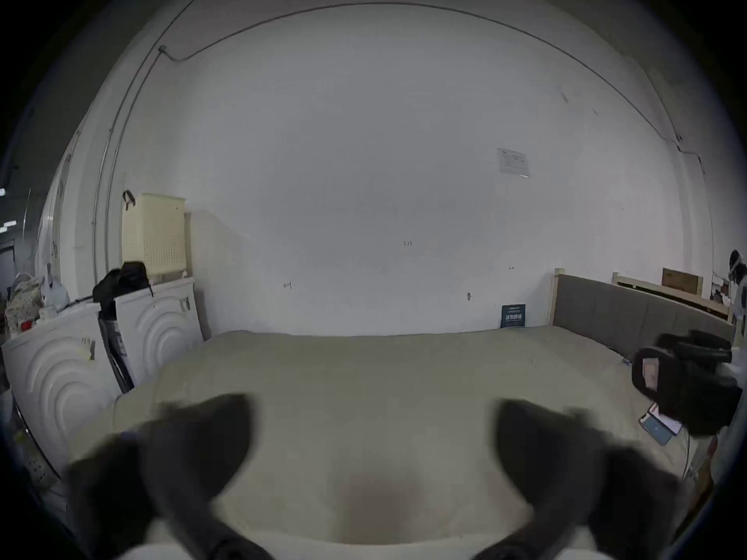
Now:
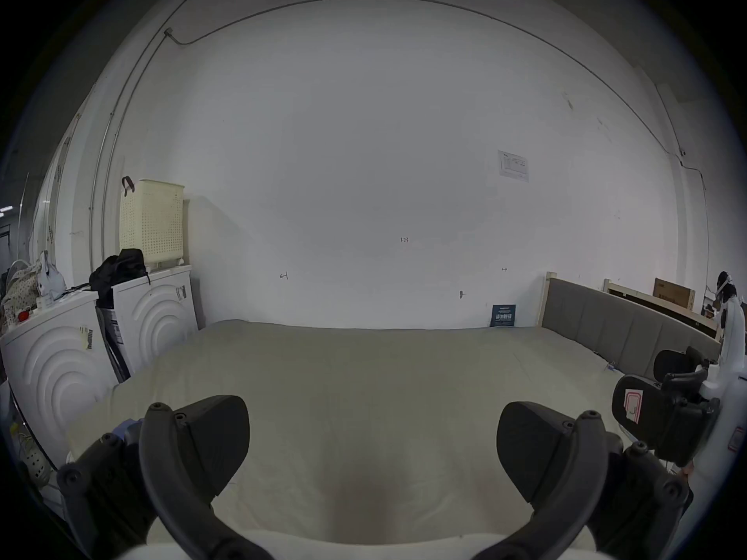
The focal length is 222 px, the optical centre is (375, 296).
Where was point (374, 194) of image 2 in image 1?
[375, 198]
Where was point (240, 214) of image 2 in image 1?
[242, 225]
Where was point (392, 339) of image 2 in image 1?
[399, 344]
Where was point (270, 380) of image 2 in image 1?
[274, 390]
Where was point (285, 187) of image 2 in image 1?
[285, 195]
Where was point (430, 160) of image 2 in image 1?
[430, 161]
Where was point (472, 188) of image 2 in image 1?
[473, 187]
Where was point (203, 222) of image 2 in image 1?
[206, 233]
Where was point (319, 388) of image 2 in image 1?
[324, 397]
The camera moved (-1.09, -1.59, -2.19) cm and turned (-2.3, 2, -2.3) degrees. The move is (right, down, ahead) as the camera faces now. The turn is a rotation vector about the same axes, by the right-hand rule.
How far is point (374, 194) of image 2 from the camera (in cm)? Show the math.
In image 1: (375, 198)
Lens distortion: too large to triangulate
Estimated depth ≈ 104.1 cm
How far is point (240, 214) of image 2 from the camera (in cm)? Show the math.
In image 1: (242, 225)
Lens distortion: too large to triangulate
Estimated depth ≈ 104.0 cm
